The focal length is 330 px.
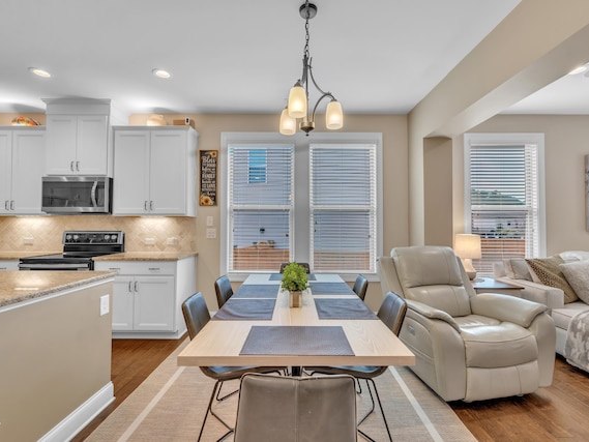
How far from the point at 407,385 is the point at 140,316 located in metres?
2.83

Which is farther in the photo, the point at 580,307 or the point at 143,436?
the point at 580,307

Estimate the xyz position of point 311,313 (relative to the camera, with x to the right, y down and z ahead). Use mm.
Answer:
(96, 530, 1881)

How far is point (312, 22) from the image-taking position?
236 cm

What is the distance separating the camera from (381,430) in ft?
6.61

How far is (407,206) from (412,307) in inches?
80.7

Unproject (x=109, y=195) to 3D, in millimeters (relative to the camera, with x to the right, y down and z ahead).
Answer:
(-2214, -310, 3935)

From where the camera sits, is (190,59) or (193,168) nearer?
(190,59)

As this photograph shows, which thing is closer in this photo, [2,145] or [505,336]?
[505,336]

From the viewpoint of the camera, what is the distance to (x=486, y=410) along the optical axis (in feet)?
7.31

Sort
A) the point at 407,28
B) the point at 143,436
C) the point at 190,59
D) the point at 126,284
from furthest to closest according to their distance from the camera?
the point at 126,284
the point at 190,59
the point at 407,28
the point at 143,436

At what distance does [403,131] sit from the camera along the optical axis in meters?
4.29

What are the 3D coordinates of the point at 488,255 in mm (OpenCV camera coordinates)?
(2511, 443, 4214)

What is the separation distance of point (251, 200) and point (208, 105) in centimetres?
127

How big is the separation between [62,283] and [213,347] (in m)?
1.15

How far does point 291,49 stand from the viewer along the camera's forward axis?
2.72 m

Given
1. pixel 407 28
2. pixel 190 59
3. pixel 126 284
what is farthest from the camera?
pixel 126 284

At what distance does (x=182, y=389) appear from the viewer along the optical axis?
2533mm

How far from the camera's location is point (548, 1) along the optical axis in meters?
1.89

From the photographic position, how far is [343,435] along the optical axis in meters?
1.03

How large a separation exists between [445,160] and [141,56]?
3310 mm

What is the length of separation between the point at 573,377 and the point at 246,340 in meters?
2.96

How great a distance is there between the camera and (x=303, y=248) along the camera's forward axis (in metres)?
4.26
